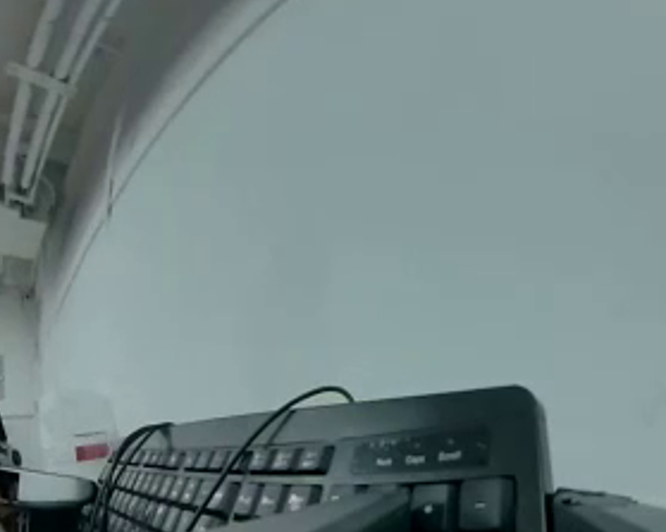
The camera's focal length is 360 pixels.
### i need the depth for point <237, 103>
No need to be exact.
38 in

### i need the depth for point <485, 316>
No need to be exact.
15 in

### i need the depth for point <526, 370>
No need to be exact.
13 in

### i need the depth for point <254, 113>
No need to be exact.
35 in

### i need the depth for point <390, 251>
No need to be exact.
20 in

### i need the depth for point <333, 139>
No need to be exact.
26 in

